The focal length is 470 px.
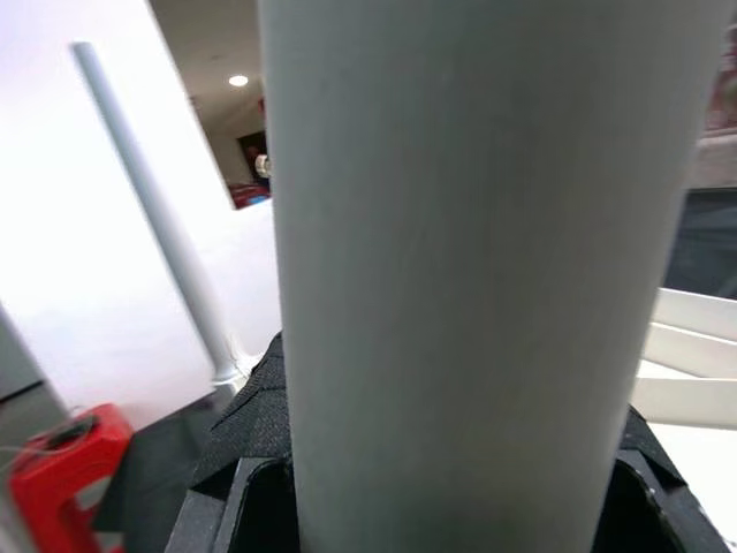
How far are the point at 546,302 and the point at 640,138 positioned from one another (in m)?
0.017

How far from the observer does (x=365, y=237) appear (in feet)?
0.153

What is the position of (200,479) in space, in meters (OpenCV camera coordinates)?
(-0.021, 0.028, 0.062)

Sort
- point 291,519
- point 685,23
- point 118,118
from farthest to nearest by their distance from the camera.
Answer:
point 118,118 > point 291,519 > point 685,23

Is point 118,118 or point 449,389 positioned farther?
point 118,118

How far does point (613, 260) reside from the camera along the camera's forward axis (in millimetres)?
45

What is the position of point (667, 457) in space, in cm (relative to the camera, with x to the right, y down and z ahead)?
(4.4, 2.7, 6.6)

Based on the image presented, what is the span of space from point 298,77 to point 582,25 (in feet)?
0.084

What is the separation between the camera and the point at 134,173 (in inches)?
21.71

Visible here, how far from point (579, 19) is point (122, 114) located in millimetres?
624

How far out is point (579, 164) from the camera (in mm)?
42

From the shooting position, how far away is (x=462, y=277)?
4.6 cm

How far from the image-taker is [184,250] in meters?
0.584

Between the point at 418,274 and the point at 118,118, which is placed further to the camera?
the point at 118,118

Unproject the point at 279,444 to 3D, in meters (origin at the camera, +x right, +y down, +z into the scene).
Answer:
(-0.011, 0.024, 0.063)

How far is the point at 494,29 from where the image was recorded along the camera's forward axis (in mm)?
39

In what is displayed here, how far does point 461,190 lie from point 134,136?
24.01 inches

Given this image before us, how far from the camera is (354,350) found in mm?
52

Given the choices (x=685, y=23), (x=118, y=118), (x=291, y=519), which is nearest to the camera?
(x=685, y=23)

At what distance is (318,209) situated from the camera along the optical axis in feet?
0.158
